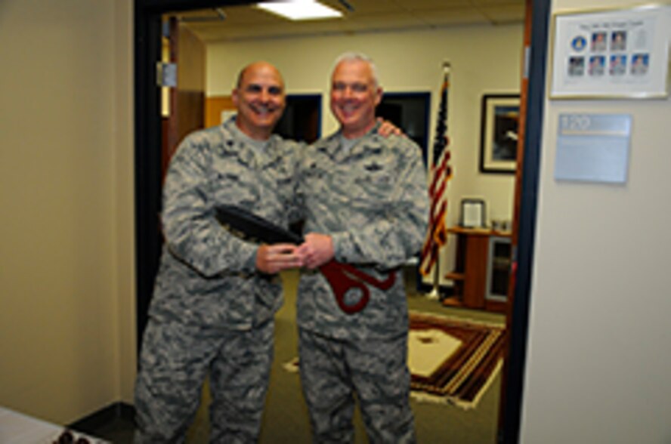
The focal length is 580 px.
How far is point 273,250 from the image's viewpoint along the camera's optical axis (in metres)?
1.70

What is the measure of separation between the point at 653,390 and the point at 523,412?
371 mm

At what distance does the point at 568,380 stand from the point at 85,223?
194cm

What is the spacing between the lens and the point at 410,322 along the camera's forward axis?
4.49 meters

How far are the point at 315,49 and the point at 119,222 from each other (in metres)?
3.97

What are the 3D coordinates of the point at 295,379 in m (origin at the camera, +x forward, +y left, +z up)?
(3.25, 0.23, -0.89)

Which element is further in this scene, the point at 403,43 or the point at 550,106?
the point at 403,43

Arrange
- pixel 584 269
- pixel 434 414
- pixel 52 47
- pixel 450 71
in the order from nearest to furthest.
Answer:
pixel 584 269
pixel 52 47
pixel 434 414
pixel 450 71

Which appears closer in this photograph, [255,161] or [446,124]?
[255,161]

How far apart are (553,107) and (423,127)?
168 inches

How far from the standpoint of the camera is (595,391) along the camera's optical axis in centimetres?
169

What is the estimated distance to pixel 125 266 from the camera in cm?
254

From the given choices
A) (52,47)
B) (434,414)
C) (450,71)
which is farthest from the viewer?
(450,71)

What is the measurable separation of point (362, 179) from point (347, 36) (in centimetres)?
440

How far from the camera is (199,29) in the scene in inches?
232

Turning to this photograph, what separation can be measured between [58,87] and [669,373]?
7.60ft

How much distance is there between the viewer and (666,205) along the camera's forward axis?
61.7 inches

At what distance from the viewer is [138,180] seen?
2.45m

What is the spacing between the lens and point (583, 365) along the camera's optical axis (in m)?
1.70

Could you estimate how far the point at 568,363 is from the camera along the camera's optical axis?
5.63ft

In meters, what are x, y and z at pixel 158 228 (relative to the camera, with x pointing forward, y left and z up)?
(2.49, 0.76, -0.03)

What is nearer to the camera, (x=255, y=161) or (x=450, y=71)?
(x=255, y=161)

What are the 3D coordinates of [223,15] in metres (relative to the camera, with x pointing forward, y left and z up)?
(2.45, 0.47, 0.87)
